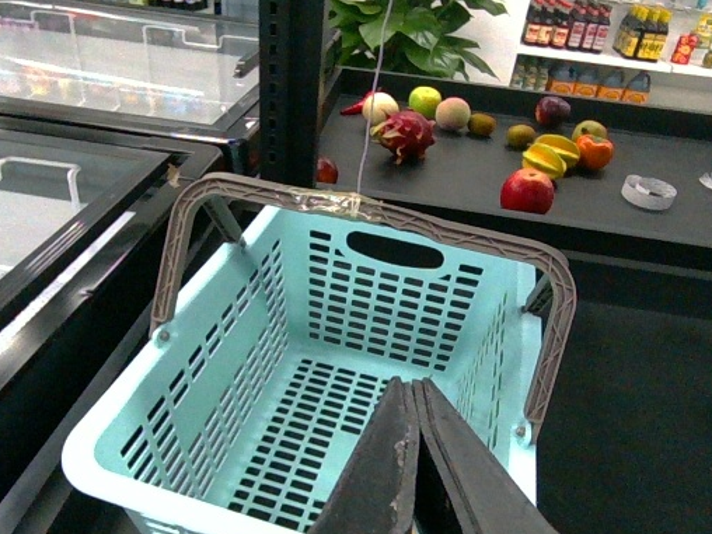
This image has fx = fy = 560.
| pixel of the handles | 352,206 |
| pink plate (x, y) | no pink plate visible |
